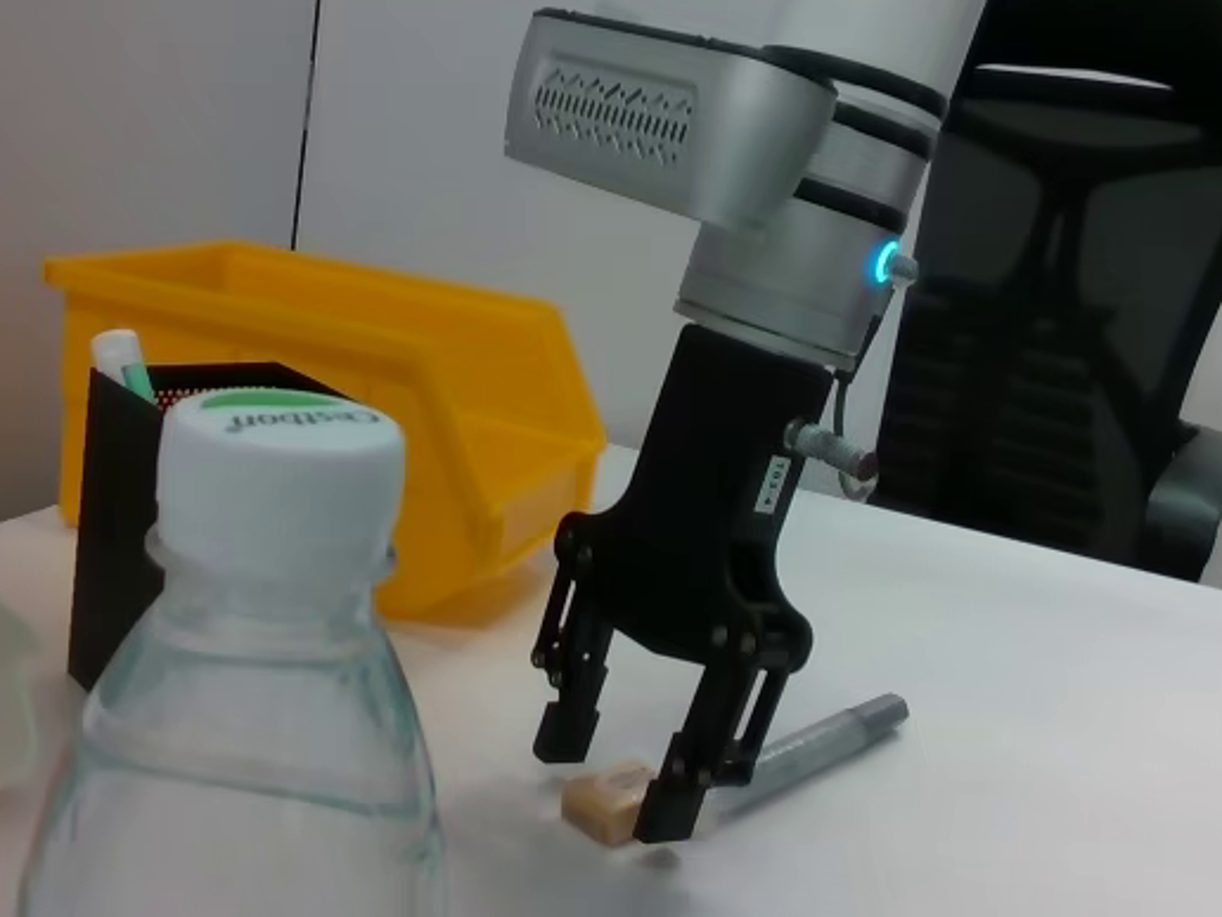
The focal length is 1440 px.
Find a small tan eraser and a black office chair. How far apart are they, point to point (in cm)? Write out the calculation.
Small tan eraser: at (602, 802), depth ≈ 43.8 cm
Black office chair: at (1104, 228), depth ≈ 172.7 cm
Difference across the image ≈ 72.7 cm
Depth difference = 172.7 − 43.8 = 128.9 cm
Total distance = √(difference across the image² + depth difference²) = √(72.7² + 128.9²) = 148.0 cm
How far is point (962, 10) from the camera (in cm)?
39.1
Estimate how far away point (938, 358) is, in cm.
177.5
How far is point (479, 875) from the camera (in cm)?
41.1
